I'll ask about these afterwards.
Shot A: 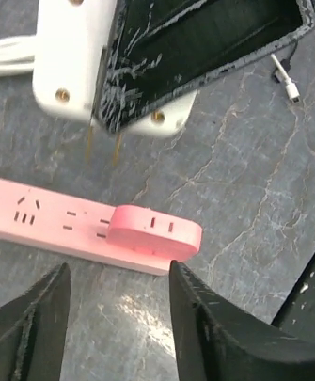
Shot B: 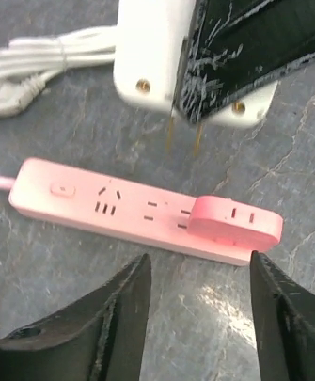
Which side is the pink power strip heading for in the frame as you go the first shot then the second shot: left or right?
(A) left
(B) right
(B)
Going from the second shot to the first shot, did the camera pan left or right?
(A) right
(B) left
(A)
